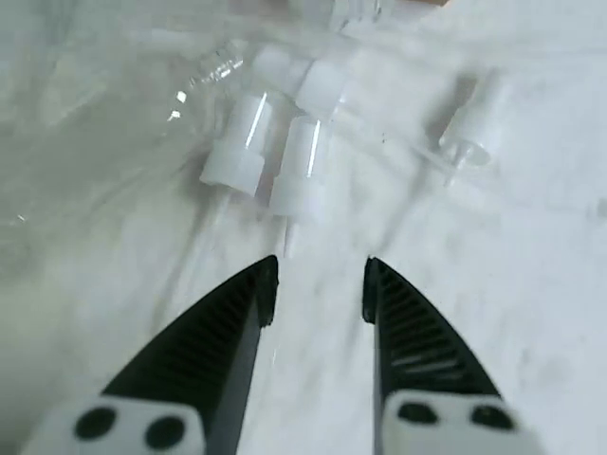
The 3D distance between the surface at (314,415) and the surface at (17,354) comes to 13.1 cm.
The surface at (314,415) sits 19.6 cm from the camera.
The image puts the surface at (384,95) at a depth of 20.3 cm.
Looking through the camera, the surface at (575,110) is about 21.4 cm away.
